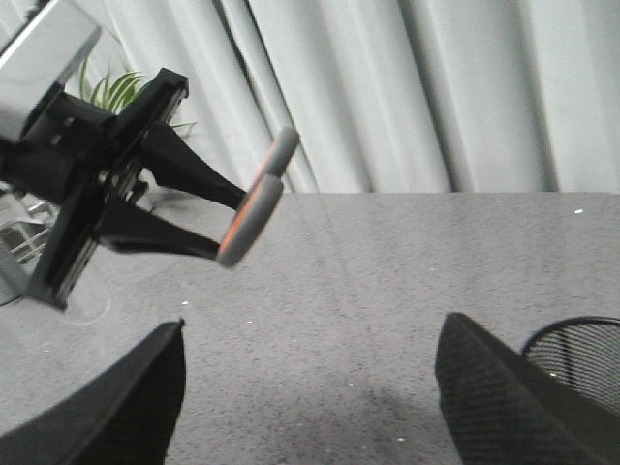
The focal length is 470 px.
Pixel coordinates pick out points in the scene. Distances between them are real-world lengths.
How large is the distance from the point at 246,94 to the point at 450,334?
0.879 metres

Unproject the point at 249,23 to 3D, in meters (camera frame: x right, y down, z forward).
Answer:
(-0.111, -0.343, 0.823)

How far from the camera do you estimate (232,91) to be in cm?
91.6

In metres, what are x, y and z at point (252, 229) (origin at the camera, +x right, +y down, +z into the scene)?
(-0.033, 0.004, 0.254)

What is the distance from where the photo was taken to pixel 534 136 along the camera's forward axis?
0.629 meters

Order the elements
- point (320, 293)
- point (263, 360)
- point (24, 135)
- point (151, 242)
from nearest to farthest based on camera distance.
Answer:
point (24, 135), point (151, 242), point (263, 360), point (320, 293)

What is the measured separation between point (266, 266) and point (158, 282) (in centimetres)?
21.9

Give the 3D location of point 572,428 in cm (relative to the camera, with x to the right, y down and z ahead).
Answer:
(3.6, 2.9, 6.6)

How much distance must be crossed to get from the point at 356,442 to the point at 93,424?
1.221 ft

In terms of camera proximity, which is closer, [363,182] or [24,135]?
[24,135]

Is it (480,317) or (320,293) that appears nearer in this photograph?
(480,317)

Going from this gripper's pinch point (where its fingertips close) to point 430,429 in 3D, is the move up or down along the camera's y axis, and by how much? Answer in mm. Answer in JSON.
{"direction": "down", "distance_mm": 136}

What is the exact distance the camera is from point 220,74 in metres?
0.903

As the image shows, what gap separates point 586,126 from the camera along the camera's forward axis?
56.8 centimetres

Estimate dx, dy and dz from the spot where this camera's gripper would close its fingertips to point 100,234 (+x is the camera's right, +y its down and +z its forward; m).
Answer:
(-0.120, -0.025, 0.149)

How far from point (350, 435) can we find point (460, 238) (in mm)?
306

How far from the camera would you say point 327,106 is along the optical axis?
0.791 metres

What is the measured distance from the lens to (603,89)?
0.533 meters

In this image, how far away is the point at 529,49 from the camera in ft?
1.915

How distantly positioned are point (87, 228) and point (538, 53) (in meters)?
0.535

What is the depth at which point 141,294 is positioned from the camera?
0.804 meters

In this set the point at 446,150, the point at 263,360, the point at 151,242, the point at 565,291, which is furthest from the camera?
the point at 446,150

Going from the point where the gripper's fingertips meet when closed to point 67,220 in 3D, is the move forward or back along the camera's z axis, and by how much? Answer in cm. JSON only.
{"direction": "forward", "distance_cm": 13.7}

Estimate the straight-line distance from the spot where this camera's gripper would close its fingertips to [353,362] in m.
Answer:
0.386

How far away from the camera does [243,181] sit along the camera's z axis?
42.45 inches

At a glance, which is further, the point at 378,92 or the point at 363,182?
the point at 363,182

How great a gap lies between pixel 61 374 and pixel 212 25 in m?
0.626
